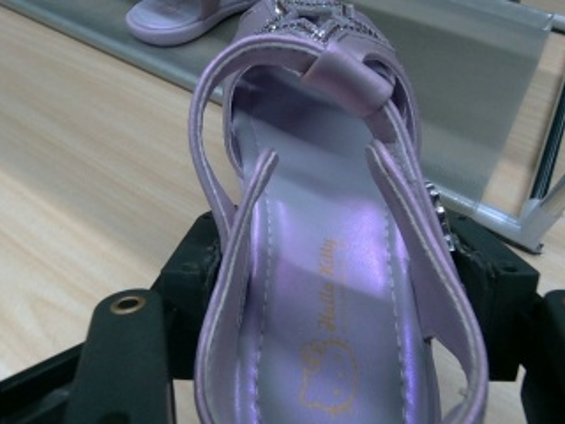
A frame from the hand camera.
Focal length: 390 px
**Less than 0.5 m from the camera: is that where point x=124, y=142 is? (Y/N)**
Y

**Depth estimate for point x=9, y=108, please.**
0.247 m

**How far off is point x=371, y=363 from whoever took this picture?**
0.081 m

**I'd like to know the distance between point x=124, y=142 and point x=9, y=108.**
0.083 m

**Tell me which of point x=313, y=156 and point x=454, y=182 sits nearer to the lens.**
point x=313, y=156

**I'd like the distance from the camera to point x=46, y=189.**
0.209 m

